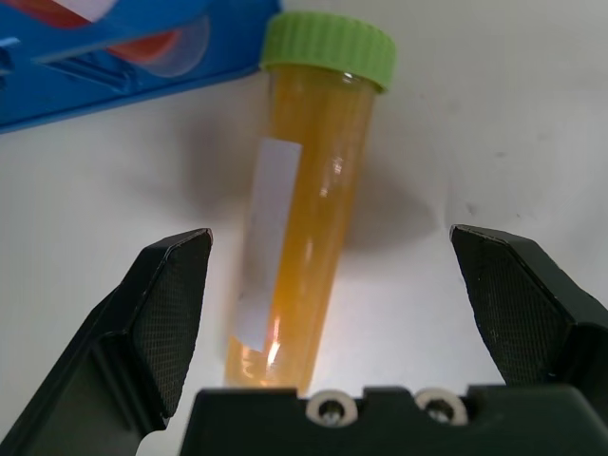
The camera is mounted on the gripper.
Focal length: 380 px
Does the camera see the spot at pixel (346, 115) at a greater distance than the spot at pixel (227, 114)? Answer: no
Does the camera see the spot at pixel (148, 231) at a greater distance than the spot at pixel (468, 48)? Answer: yes
Does the camera see the yellow tube at (298, 229) at a greater distance than the spot at pixel (161, 187)? Answer: no
distance camera the spot at pixel (472, 86)
Give it in m. Answer: 0.106 meters
distance the yellow tube at (298, 229) and the spot at pixel (148, 231)
Give it in m. Answer: 0.061 meters
The spot at pixel (355, 89) — depth, in m? Answer: 0.090 meters
